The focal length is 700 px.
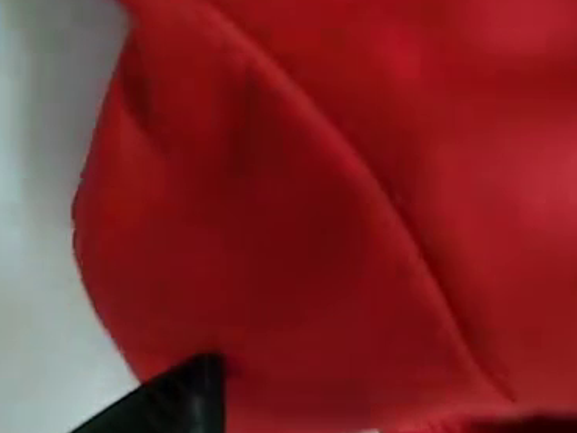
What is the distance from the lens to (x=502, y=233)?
0.093m

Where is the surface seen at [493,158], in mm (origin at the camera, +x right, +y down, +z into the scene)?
(26, -7, 92)

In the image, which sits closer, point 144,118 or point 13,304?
point 144,118

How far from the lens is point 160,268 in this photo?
123mm

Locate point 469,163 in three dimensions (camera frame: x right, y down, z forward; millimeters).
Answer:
(23, -7, 92)

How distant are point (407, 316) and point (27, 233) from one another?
3.31 inches

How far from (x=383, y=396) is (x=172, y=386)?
36 millimetres

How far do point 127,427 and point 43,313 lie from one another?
0.051 m

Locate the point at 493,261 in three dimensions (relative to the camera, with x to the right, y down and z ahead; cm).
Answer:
(2.7, 0.6, 9.4)

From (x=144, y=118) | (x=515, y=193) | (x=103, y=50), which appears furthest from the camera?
(x=103, y=50)

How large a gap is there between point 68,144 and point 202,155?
0.042 metres

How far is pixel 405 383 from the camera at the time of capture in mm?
106

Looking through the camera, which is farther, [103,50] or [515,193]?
[103,50]

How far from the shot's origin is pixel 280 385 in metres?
0.121

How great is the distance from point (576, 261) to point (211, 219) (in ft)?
0.184

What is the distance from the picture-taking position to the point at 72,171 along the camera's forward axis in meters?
0.144

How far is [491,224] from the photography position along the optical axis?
0.304ft

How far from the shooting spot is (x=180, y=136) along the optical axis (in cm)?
11.6

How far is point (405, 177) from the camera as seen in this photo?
9.6 cm

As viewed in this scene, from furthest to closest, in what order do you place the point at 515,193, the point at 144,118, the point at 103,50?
1. the point at 103,50
2. the point at 144,118
3. the point at 515,193

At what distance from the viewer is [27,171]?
0.469 ft

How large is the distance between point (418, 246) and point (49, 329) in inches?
3.45
